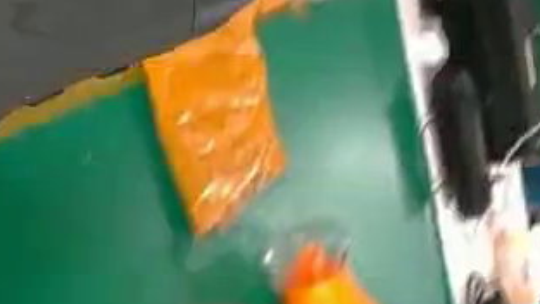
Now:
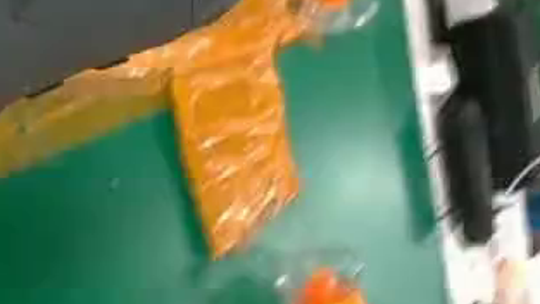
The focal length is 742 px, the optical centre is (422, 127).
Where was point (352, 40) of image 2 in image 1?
[339, 10]
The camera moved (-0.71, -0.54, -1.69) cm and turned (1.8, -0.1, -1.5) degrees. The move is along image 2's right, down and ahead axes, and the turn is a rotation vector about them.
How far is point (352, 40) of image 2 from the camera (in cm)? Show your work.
Same point in image 1: (339, 10)
Lens distortion: small
Corrected for the turn = (339, 10) rotated by (-1.8, 0.1, 1.5) degrees = (343, 32)
Disparity in x = 343 - 352 = -9 px, too small to triangulate
Depth by eye ≈ 70.4 cm
